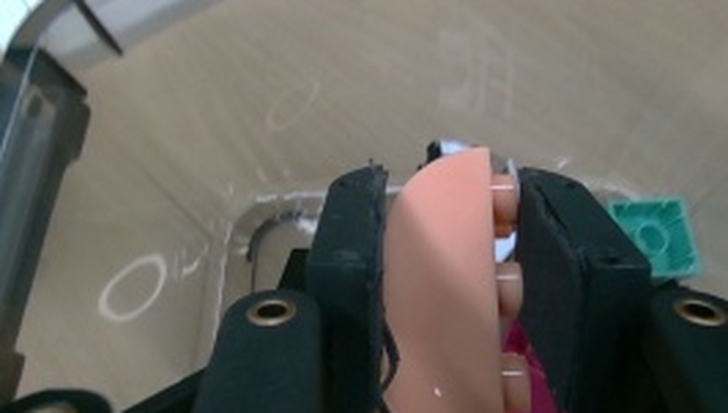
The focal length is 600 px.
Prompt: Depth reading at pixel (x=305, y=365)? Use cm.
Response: 6.3cm

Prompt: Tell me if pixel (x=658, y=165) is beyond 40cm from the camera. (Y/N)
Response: N

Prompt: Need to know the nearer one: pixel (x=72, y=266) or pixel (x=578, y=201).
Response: pixel (x=578, y=201)

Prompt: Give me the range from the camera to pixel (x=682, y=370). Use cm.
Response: 6.0cm

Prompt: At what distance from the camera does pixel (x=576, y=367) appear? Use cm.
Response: 7.6cm

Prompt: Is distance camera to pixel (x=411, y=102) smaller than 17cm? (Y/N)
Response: N

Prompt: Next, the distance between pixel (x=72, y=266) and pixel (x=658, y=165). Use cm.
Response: 22.4cm

